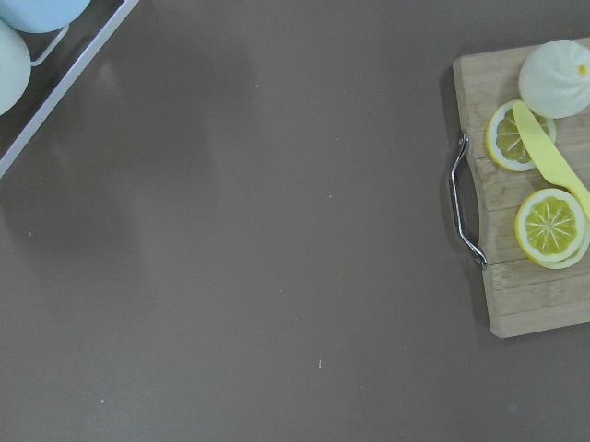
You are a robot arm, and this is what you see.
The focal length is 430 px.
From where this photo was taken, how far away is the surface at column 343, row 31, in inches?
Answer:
14
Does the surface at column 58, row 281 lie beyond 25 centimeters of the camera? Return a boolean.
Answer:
true
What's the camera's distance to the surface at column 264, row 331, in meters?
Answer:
0.37
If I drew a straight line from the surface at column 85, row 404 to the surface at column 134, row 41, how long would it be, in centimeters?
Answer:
31
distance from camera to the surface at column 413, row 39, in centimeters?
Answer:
36
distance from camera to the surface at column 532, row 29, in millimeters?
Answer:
364
